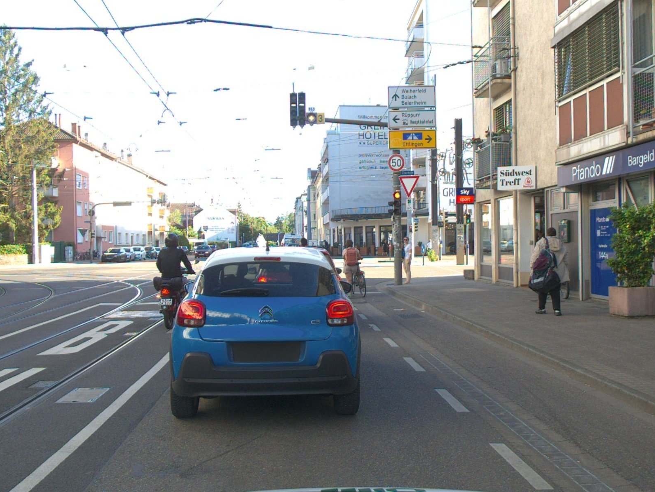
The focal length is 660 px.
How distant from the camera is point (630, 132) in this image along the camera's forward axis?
11620 millimetres

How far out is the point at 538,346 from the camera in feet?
29.5

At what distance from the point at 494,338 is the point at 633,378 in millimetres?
3824

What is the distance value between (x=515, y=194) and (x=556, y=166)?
266 cm

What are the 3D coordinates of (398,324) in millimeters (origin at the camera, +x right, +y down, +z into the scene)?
(1405, 1484, 13045)

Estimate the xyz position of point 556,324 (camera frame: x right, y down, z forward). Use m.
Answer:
(3.79, 1.25, 10.90)

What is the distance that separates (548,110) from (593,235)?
371 cm

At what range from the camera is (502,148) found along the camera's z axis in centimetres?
1907

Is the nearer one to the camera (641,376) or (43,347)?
(641,376)

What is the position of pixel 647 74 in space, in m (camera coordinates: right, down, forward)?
(5.46, -2.79, 11.19)

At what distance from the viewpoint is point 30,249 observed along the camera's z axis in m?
59.6

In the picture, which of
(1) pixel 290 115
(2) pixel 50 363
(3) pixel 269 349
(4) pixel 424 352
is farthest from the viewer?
(1) pixel 290 115

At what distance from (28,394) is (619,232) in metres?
9.60

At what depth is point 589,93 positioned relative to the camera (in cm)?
1315

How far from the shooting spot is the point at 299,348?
5.53m

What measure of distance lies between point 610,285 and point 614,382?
772 centimetres

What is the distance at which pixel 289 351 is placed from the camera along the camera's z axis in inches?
218

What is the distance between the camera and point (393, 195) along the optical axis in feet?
244

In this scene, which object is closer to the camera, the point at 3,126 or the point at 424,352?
the point at 424,352

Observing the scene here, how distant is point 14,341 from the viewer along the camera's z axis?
10727 millimetres

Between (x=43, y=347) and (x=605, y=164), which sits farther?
(x=605, y=164)

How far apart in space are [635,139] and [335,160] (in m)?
63.3

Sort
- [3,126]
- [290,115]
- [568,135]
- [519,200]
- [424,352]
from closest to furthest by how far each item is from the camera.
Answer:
[424,352] < [568,135] < [519,200] < [290,115] < [3,126]
